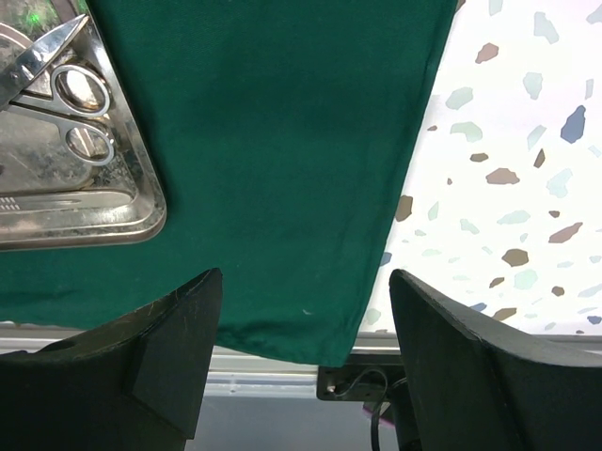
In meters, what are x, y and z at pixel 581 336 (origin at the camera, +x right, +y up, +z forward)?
(0.239, -0.092, 0.320)

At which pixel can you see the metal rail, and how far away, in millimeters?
[283,385], 371 millimeters

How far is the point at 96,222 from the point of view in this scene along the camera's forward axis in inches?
9.45

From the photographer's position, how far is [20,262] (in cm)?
26.3

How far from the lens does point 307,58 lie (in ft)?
0.58

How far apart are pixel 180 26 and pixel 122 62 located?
3.5cm

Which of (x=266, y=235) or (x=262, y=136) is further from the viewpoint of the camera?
(x=266, y=235)

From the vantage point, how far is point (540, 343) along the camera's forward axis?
0.07m

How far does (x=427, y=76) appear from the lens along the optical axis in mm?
181

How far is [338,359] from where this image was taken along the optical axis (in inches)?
12.04

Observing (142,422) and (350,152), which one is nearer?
(142,422)

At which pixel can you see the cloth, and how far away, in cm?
(283, 141), 20.6 cm

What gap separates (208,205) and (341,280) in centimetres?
11.0

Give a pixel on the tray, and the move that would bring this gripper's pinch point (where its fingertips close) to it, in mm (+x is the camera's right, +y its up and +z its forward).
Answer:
(142,221), offset (-105, 24, 87)

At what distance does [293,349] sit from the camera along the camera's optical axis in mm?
299

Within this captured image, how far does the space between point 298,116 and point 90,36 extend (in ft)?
0.34

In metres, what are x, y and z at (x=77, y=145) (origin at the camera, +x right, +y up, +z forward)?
(-0.131, 0.049, 0.207)

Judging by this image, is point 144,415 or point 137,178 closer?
point 144,415

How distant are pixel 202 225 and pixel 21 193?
0.11m

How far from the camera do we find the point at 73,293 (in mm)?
281
